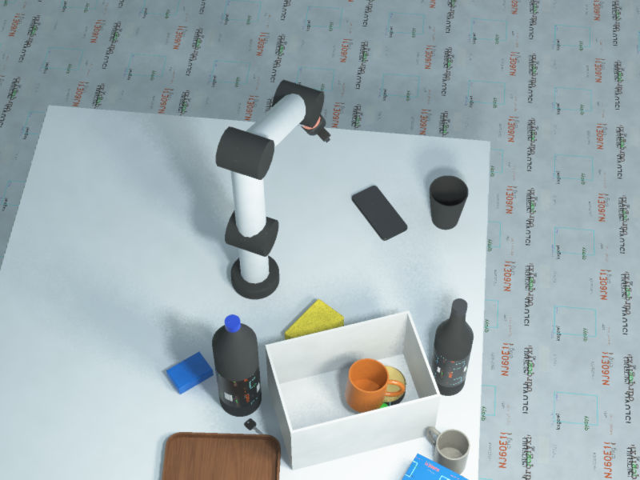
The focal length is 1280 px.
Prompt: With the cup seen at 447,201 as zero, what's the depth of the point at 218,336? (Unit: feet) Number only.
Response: -1.5

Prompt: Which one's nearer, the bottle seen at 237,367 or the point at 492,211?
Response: bottle seen at 237,367

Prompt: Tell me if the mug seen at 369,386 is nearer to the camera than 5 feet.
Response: Nope

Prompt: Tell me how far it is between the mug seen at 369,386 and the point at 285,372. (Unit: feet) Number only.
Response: 0.6

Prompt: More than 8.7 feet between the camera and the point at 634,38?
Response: Yep

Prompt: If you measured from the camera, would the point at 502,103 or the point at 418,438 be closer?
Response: point at 418,438

